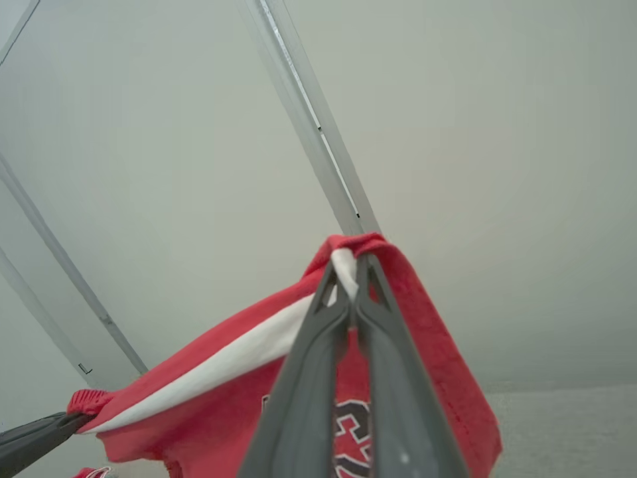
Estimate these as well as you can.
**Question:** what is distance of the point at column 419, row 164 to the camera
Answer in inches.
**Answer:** 18 inches

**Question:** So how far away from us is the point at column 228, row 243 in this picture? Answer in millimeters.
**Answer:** 658 millimeters

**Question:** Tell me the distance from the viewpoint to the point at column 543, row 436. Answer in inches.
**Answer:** 11 inches

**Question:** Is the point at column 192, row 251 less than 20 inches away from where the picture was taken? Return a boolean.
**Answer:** False

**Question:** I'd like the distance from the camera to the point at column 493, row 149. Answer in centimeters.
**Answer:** 41 centimeters

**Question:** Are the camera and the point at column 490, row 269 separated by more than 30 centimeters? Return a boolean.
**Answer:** True

